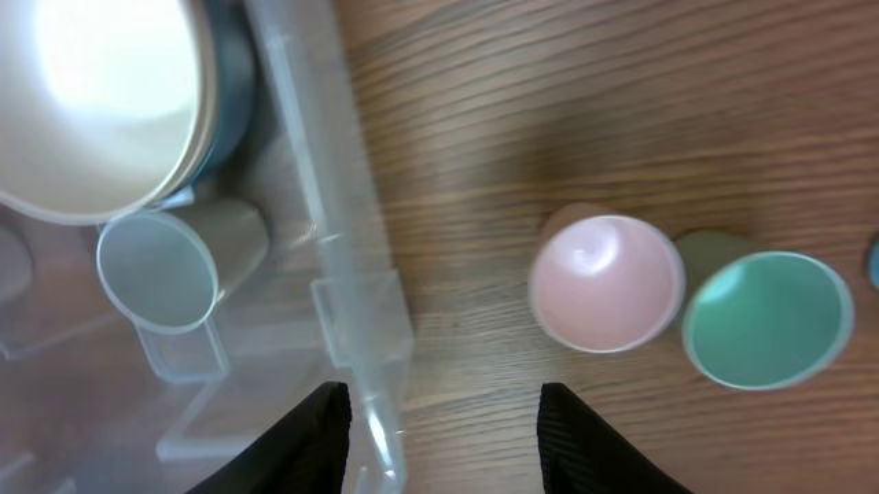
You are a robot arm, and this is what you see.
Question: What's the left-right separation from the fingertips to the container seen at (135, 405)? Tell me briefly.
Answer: Looks like 29cm to the left.

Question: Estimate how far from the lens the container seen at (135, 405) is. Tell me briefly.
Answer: Around 42cm.

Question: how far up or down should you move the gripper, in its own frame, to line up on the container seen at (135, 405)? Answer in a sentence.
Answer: Shift 24cm down.

